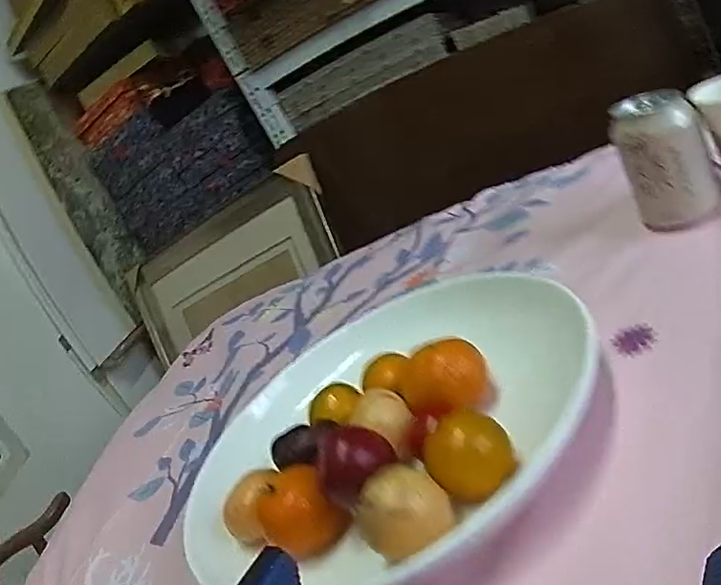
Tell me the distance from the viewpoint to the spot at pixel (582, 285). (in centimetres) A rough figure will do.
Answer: It's about 37 centimetres away.
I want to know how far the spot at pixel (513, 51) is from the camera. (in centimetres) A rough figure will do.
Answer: It's roughly 106 centimetres from the lens.
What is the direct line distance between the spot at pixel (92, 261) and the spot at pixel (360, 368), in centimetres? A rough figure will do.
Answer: That's roughly 141 centimetres.
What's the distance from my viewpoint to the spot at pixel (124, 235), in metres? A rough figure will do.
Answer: It's 1.68 metres away.
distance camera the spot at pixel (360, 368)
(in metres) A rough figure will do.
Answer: The spot at pixel (360, 368) sits about 0.41 metres away.
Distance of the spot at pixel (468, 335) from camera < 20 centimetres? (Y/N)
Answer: N
